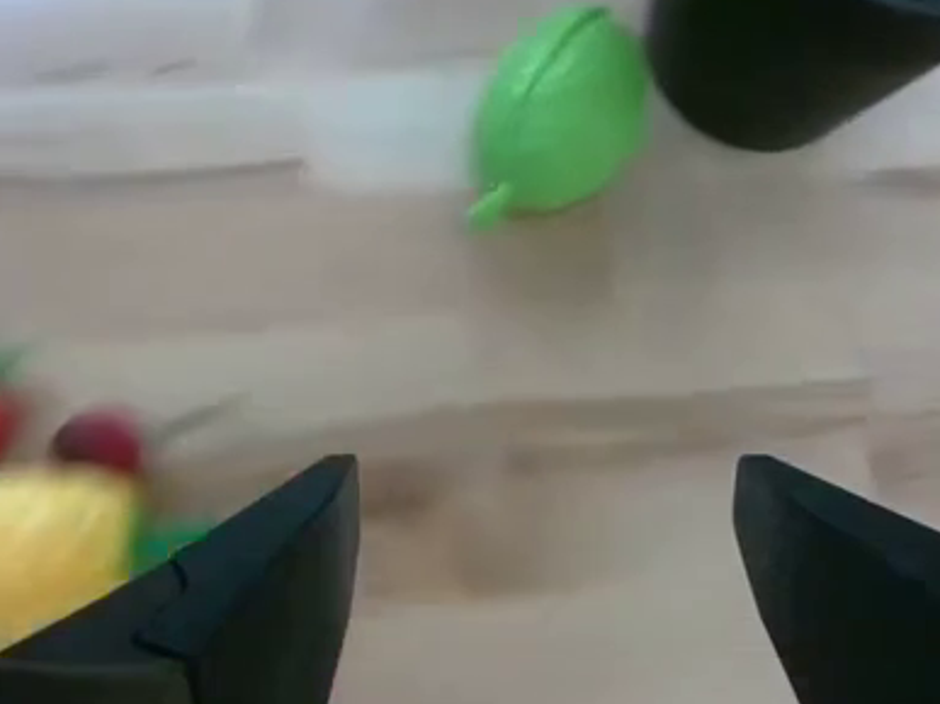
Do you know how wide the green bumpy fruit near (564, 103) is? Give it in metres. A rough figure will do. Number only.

0.05

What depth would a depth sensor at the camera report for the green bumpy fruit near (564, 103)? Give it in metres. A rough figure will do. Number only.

0.23

